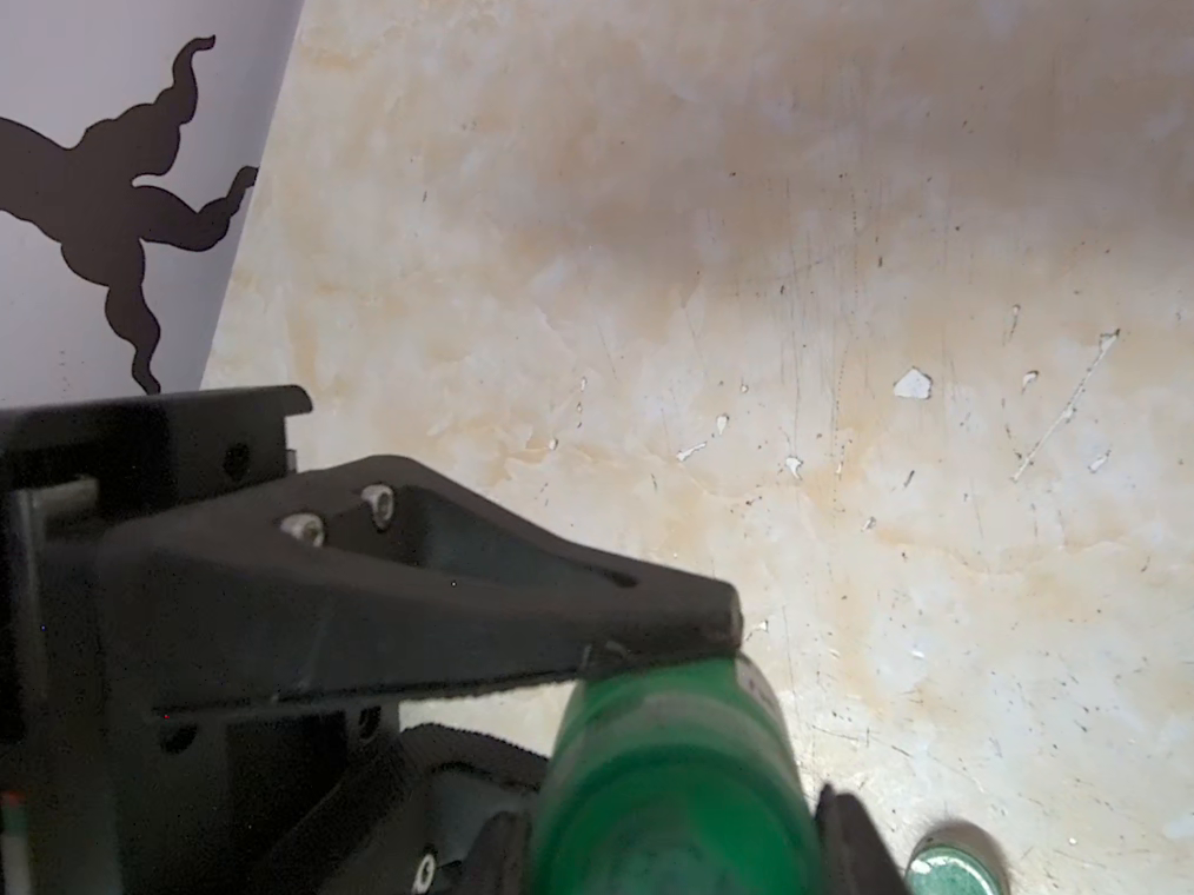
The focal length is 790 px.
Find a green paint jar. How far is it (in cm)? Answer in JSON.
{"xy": [676, 853], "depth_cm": 8.1}
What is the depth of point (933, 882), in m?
0.28
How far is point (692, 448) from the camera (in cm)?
34.7
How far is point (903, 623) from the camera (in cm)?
29.7
